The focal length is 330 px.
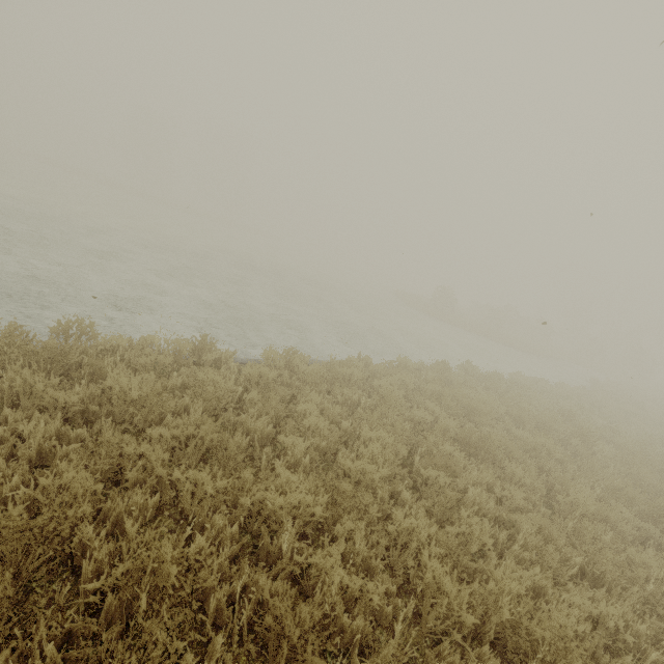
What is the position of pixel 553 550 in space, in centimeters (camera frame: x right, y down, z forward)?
(286, 282, 429)

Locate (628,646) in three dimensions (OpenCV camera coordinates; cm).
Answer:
(335, 356, 375)

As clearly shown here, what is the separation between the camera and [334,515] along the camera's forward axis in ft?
12.3

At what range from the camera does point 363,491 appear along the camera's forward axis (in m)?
4.30

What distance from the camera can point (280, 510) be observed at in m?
3.33

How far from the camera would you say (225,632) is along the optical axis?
8.57 ft

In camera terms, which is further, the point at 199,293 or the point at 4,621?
the point at 199,293

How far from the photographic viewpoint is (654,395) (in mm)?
24406

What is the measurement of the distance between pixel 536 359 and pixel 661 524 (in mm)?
22662

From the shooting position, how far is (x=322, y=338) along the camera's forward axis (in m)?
11.8

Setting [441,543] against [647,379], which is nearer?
[441,543]

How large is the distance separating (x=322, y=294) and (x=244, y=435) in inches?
666

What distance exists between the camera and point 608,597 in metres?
4.03

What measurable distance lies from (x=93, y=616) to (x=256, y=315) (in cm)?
970

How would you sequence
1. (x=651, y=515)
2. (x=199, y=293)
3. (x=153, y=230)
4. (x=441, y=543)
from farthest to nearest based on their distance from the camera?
(x=153, y=230), (x=199, y=293), (x=651, y=515), (x=441, y=543)

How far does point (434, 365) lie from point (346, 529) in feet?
25.3

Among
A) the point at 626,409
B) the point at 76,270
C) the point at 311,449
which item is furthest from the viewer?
the point at 626,409

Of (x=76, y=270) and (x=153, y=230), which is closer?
(x=76, y=270)

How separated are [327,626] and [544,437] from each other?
734 cm

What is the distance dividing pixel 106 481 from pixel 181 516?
0.89 m
